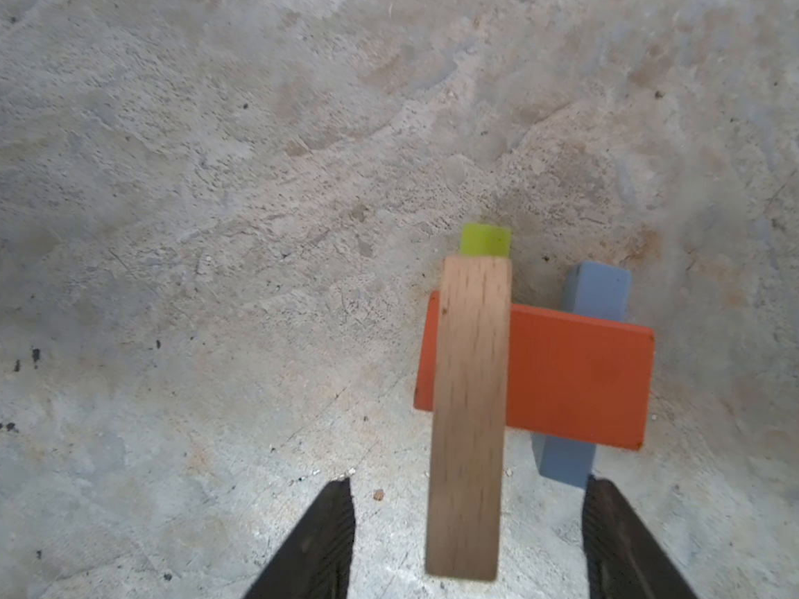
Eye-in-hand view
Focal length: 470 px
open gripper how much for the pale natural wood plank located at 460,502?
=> around 1.4 centimetres
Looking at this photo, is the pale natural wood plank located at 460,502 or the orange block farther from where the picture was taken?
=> the orange block
